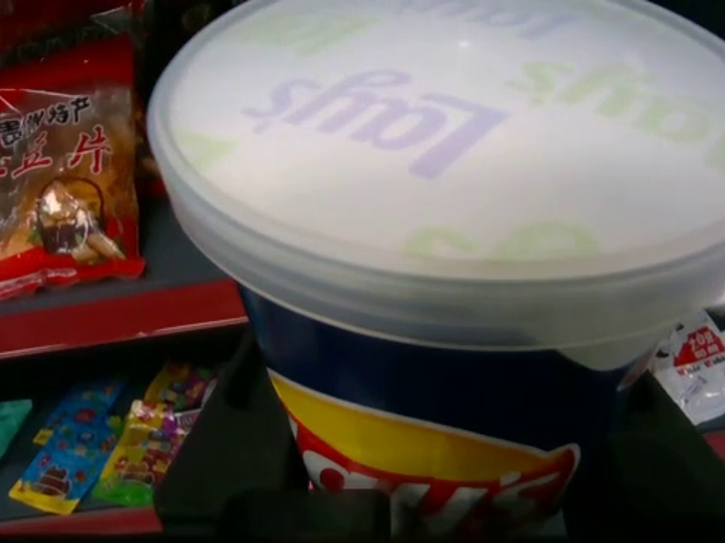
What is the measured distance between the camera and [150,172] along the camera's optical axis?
54.4cm

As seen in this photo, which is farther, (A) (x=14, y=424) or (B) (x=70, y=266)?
(A) (x=14, y=424)

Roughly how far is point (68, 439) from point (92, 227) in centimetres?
54.9

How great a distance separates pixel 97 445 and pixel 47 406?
179mm

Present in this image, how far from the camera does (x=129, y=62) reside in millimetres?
526

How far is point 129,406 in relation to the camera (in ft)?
2.812

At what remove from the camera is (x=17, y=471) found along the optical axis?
840mm

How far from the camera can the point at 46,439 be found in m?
0.855

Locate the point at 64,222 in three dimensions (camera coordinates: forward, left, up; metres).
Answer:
(0.462, 0.271, 0.044)

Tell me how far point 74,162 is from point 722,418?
2.771ft

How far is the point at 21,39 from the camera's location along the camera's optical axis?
0.565 metres

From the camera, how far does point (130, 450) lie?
78.0 centimetres

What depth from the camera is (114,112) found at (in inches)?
19.92

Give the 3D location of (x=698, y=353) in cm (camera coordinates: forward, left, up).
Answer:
(68.7, -49.1, -12.0)

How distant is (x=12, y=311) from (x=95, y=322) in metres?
0.084

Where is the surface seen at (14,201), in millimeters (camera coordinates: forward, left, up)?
(489, 334, 67)

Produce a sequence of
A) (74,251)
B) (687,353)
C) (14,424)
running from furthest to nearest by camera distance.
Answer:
1. (14,424)
2. (687,353)
3. (74,251)

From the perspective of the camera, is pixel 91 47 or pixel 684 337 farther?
pixel 684 337

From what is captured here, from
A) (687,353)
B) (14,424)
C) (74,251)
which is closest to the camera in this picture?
(74,251)

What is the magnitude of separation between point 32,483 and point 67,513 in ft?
0.297

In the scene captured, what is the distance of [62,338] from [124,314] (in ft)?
0.224

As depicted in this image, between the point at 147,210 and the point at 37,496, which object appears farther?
the point at 37,496

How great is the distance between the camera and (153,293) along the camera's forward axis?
0.434 metres
